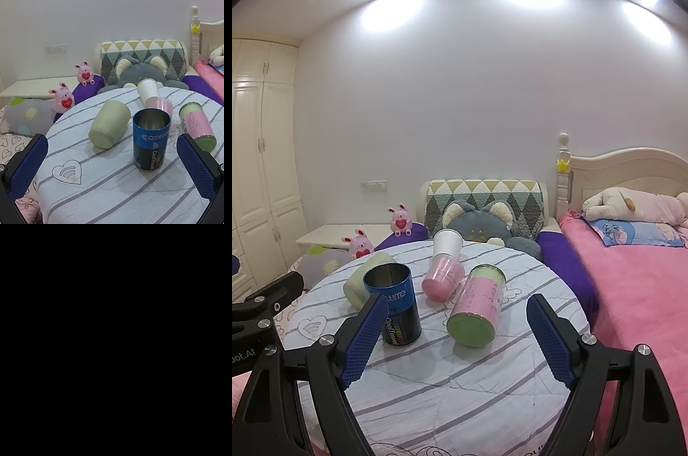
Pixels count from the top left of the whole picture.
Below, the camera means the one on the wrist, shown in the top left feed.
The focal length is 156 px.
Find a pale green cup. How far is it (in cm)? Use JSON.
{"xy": [109, 123], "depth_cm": 33.3}
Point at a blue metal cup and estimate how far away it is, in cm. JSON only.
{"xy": [151, 141], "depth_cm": 23.6}
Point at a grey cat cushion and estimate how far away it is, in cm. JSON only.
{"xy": [137, 72], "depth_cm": 102.8}
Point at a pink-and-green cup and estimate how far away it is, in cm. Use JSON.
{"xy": [198, 127], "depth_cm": 27.3}
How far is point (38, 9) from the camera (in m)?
1.245
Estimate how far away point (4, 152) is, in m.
0.852
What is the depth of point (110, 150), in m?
0.333
